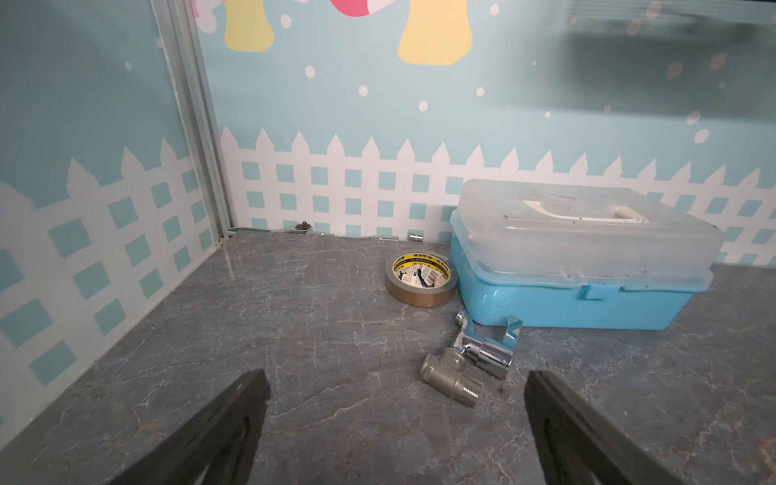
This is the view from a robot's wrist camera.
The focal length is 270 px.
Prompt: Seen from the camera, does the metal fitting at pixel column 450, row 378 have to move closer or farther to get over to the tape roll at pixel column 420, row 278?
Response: Farther.

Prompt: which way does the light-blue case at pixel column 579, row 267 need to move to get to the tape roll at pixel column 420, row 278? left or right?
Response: Left.

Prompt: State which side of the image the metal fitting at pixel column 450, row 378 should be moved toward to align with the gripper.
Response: Left.

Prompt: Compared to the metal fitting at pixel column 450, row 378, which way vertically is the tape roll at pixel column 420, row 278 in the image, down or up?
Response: Up.

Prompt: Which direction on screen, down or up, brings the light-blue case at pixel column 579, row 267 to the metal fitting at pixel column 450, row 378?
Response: Down.

